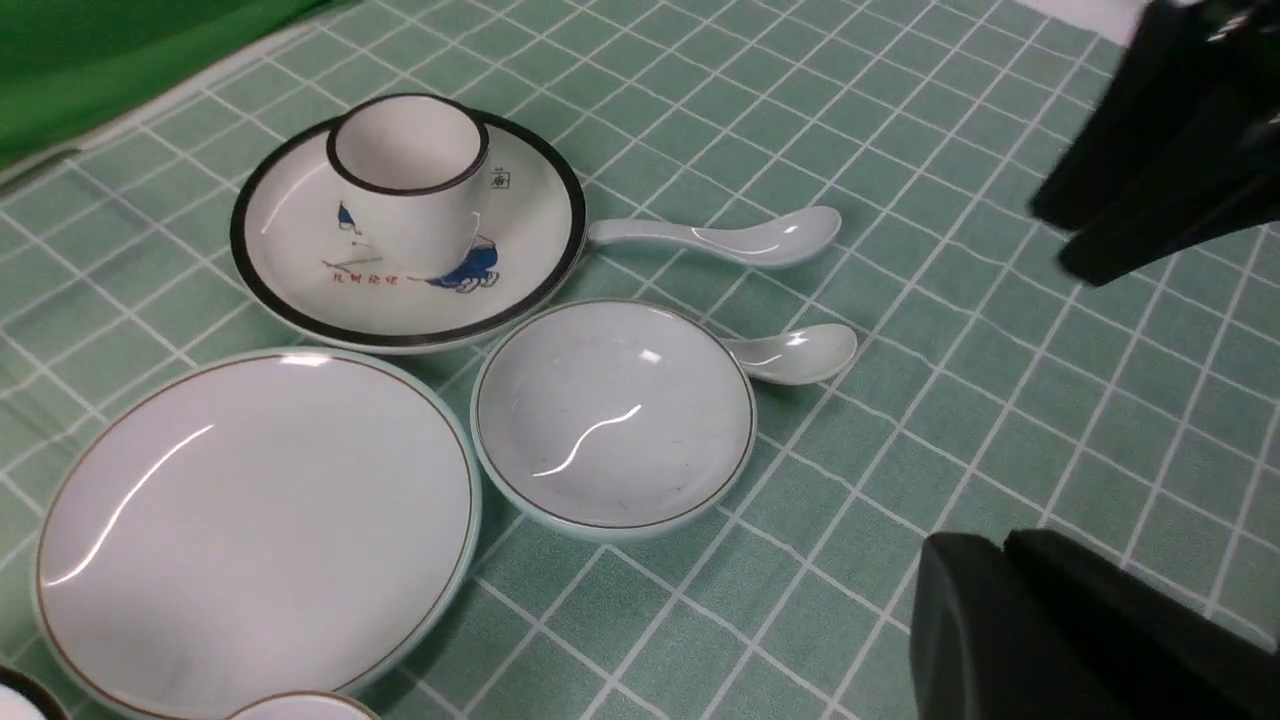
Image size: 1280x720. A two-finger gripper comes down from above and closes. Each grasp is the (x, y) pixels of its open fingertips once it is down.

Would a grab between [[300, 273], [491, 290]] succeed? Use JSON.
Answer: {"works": false, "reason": "misses"}

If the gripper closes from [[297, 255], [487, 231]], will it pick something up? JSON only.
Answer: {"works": false, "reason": "slips"}

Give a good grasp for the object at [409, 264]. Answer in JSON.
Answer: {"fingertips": [[331, 215], [507, 188]]}

